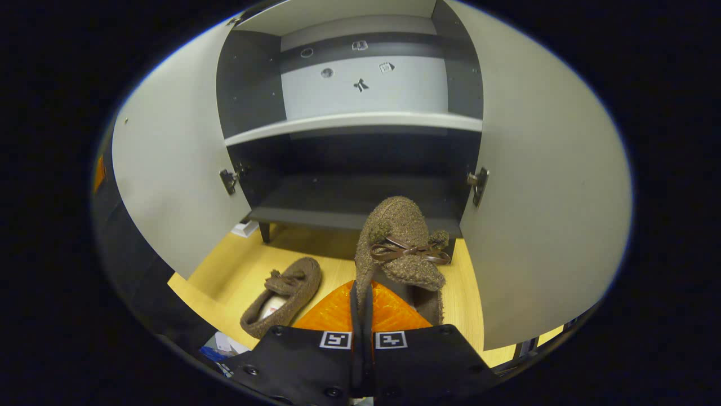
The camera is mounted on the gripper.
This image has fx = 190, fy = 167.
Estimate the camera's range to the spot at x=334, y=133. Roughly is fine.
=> 49 cm.
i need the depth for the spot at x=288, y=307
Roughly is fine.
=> 23 cm.
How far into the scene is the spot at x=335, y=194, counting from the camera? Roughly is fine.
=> 41 cm.
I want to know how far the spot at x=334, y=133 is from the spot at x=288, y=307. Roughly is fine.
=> 50 cm.
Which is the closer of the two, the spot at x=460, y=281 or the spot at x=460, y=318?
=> The spot at x=460, y=318.
